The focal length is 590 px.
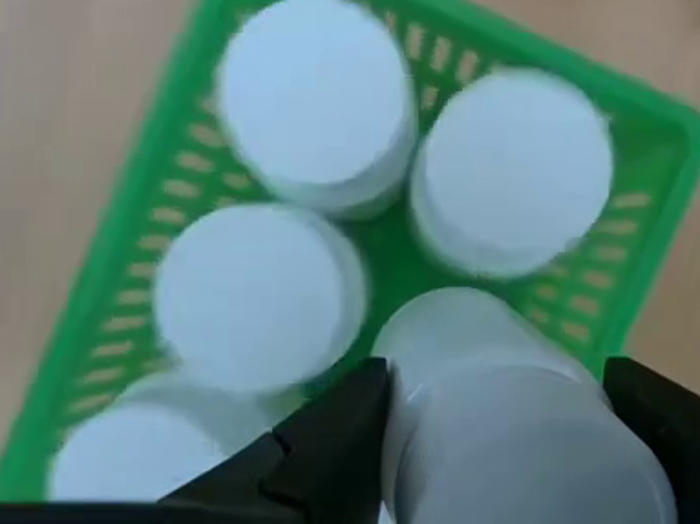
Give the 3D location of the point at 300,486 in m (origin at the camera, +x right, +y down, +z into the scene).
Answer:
(-0.005, 0.023, 0.061)

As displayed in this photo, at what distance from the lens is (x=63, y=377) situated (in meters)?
0.123

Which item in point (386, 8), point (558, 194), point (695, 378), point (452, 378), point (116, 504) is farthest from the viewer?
point (695, 378)

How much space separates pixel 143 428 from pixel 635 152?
0.118 meters

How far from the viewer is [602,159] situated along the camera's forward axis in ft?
0.343

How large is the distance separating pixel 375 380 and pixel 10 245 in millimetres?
145

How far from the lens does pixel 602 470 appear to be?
65 millimetres

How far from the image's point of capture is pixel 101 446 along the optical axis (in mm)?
109

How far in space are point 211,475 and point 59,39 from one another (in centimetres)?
16.9

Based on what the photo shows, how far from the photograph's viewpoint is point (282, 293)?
11.0 centimetres

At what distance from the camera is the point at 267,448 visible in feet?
0.232

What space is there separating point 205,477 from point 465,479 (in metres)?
0.029

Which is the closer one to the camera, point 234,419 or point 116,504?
point 116,504

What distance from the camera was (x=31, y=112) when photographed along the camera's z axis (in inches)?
7.50

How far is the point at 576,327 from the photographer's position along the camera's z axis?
14.1 centimetres

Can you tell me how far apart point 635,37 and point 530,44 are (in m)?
0.076

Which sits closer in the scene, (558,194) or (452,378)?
(452,378)

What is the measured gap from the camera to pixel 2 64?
0.191 m

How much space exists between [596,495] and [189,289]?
2.98 inches

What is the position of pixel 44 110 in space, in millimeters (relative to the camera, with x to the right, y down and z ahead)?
(-90, -45, 190)

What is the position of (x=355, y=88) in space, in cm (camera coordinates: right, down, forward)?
(0.1, -3.1, 10.9)

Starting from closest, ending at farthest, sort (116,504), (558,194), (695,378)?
(116,504) → (558,194) → (695,378)

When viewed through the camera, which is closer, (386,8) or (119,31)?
(386,8)
